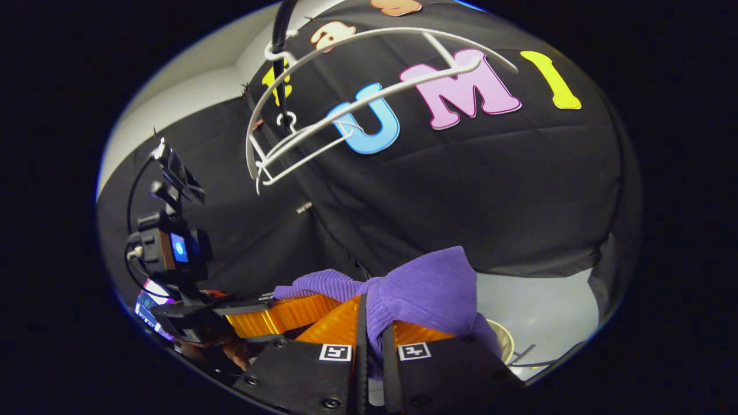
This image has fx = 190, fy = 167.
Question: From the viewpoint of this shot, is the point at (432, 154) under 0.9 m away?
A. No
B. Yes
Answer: B

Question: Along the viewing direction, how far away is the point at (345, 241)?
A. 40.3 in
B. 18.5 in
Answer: A

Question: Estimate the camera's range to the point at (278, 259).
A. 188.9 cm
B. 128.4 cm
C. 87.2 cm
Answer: C

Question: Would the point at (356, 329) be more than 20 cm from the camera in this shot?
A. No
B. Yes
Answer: A

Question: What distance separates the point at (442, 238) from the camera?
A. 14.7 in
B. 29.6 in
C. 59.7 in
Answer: B

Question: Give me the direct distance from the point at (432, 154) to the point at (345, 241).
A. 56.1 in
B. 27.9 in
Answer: B

